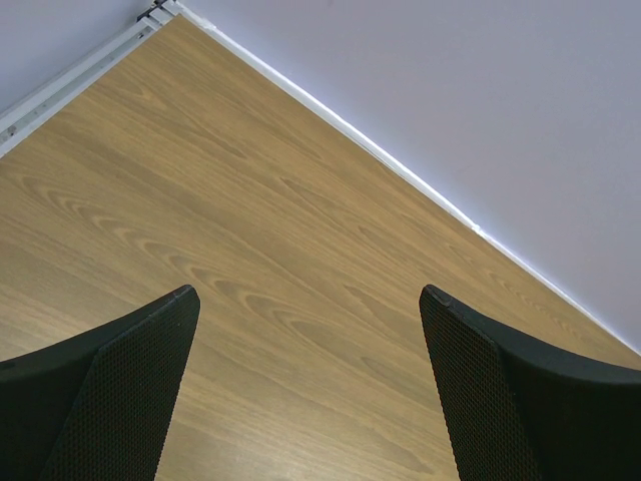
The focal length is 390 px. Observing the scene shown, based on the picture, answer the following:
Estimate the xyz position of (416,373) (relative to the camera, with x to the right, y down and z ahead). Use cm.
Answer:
(11.5, 15.9, 48.5)

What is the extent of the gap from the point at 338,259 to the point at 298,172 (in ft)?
0.41

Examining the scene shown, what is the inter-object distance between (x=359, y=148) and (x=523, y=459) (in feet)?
1.84

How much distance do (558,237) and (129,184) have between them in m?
0.65

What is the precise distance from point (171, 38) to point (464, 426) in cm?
55.9

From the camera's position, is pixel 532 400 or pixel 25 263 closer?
pixel 532 400

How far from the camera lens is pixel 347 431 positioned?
1.341ft

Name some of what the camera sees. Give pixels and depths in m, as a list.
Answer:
- side rail [70, 75]: 0.428 m

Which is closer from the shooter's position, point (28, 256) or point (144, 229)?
point (28, 256)

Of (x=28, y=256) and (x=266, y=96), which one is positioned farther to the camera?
(x=266, y=96)

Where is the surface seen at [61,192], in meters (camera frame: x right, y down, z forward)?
(-0.243, -0.049, 0.361)

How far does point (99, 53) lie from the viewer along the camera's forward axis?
1.502 ft

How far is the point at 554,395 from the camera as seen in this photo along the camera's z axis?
6.3 centimetres

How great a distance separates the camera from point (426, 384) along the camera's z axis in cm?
48.6

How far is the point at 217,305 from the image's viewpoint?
1.291 ft

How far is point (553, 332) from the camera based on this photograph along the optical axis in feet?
2.20

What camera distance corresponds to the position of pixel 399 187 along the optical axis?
24.21 inches

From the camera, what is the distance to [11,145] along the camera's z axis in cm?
35.7
